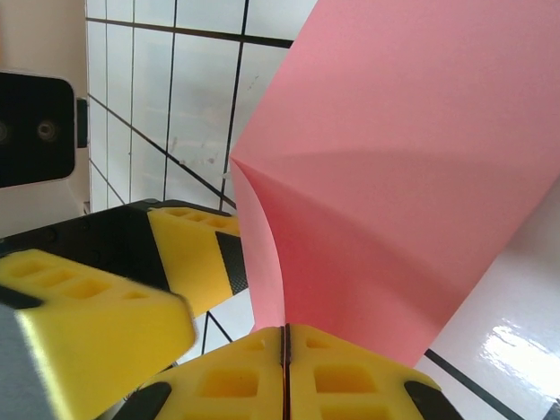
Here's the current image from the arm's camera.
| the spot at (75,396) z distance from camera (mm) | 85 |
| the spot at (201,276) z distance from camera (mm) | 156 |
| the spot at (472,74) z distance from camera (mm) | 102 |
| the spot at (396,289) z distance from camera (mm) | 113 |
